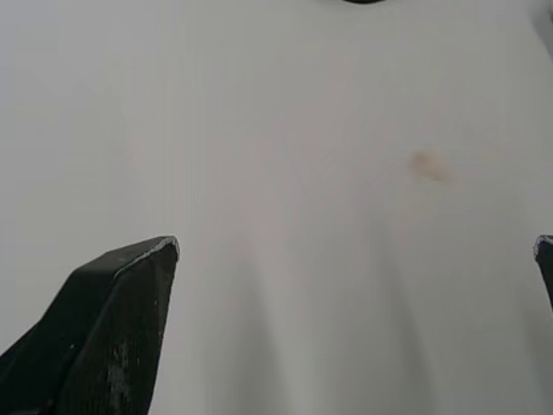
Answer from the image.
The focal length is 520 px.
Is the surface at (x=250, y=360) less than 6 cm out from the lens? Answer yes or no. No.
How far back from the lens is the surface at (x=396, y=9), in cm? Roughly 17.9 cm.
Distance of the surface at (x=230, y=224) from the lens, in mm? Roughly 162 mm.
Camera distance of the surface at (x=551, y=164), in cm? Roughly 15.3 cm.
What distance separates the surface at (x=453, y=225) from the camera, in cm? Roughly 15.2 cm.
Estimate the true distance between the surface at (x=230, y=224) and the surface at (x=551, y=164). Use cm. Roughly 10.0 cm.
